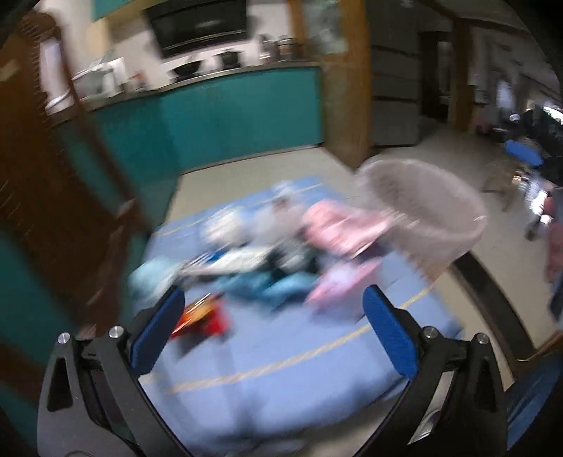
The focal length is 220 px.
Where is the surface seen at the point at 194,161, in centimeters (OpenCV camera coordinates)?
(-66.3, -54.9, 169.5)

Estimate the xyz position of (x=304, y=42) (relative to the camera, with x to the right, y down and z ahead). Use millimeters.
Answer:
(295, -1721, 1457)

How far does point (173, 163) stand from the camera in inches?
59.05

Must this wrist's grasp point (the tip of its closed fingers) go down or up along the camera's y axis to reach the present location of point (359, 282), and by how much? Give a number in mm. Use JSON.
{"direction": "down", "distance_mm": 23}

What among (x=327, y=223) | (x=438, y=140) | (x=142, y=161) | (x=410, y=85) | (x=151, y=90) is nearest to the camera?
(x=327, y=223)

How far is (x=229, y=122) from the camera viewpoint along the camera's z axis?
5.127 feet

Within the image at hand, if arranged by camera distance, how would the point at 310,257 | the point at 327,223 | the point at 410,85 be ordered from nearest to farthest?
the point at 310,257
the point at 327,223
the point at 410,85

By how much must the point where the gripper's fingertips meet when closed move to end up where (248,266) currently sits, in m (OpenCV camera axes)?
(-0.032, 0.020, 0.159)

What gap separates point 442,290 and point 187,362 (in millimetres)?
901

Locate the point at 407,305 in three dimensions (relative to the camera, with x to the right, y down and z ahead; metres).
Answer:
(0.170, 0.100, 0.222)

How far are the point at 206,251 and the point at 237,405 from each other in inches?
9.89

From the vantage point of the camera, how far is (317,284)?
23.7 cm

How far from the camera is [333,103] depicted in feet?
4.636

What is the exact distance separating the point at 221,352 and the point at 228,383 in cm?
4.1

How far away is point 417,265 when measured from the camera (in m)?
0.320

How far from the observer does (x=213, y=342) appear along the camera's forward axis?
0.230 metres

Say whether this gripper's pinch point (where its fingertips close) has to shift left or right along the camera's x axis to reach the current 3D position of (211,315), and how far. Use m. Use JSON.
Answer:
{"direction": "left", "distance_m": 0.073}

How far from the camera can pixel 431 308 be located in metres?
0.208

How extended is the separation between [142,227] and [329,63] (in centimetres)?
165.6

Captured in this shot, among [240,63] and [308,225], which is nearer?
[308,225]

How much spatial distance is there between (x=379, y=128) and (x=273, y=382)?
2038mm

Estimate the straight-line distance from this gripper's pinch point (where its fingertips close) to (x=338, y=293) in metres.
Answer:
0.112

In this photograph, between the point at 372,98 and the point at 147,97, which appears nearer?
the point at 147,97

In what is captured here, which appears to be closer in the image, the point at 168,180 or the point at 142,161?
the point at 142,161

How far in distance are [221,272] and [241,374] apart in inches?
5.72

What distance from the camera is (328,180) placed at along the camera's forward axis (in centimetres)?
137.1

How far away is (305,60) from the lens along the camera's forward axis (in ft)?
4.775
